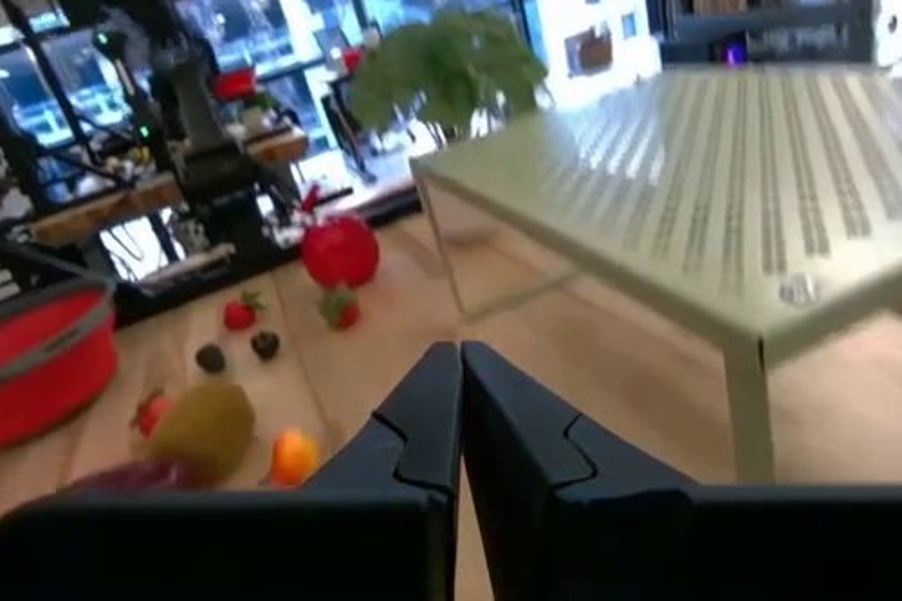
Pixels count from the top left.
Operator: Would a robot that picked up the dark round fruit at (210, 356) and carried it to the small orange fruit at (294, 448) need to move it farther from the camera or closer to the camera?
Robot: Closer
Operator: Which vertical direction in the frame gets the dark round fruit at (210, 356) over to the small orange fruit at (294, 448)?
Robot: Down
Operator: Moving left or right — which one takes the gripper away from the small orange fruit at (294, 448)?
Robot: Right
Operator: If the gripper stays put, does the dark round fruit at (210, 356) need to shift left to align with it? (Y/N)
Robot: N
